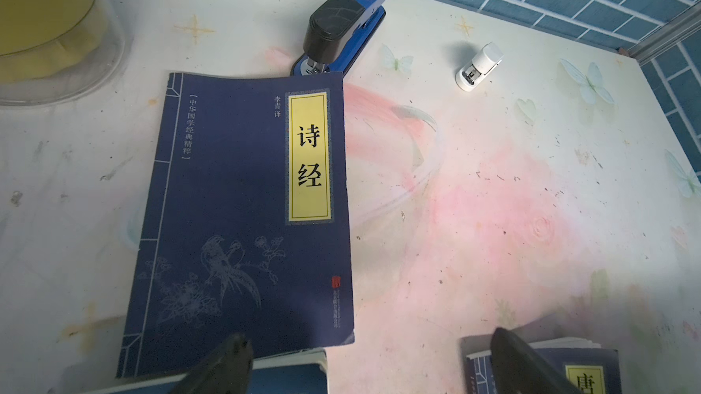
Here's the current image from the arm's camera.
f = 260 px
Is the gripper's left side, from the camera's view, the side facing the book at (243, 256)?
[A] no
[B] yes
[B] yes

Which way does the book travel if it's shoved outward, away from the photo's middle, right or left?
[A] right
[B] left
[B] left

